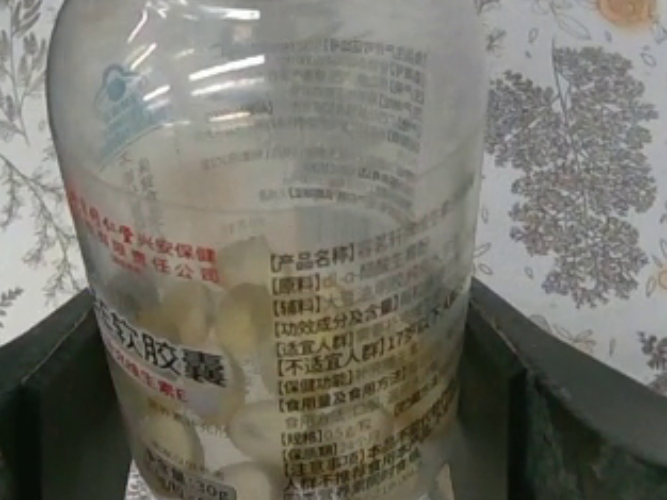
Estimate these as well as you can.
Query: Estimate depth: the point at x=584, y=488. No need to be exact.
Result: Approximately 0.07 m.
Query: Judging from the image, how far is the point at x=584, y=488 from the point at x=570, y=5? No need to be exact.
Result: Approximately 0.39 m.
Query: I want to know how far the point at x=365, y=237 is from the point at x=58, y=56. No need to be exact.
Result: Approximately 0.04 m.
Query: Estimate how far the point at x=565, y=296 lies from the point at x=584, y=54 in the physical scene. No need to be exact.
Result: Approximately 0.13 m.
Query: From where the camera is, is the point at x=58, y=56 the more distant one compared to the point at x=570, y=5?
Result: No.
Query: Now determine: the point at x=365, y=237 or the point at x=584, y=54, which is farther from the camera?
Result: The point at x=584, y=54.
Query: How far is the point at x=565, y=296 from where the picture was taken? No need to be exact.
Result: Approximately 0.38 m.
